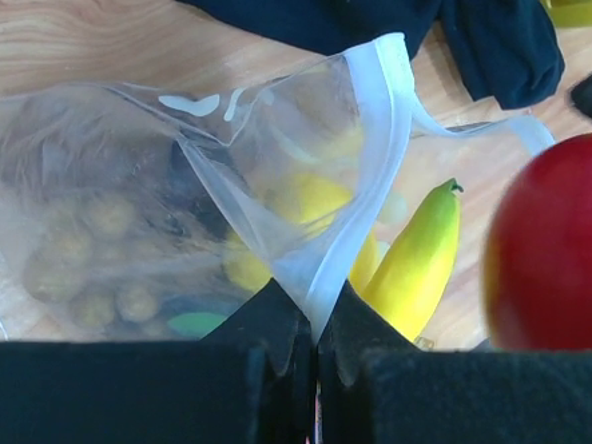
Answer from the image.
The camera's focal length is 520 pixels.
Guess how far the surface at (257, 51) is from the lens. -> 33.9 centimetres
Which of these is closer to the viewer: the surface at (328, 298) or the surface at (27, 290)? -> The surface at (328, 298)
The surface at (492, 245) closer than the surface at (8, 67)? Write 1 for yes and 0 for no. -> 1
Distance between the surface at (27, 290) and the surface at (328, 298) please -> 26.2 centimetres
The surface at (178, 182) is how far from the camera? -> 32.9 centimetres
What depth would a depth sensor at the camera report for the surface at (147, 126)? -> 32.3 centimetres
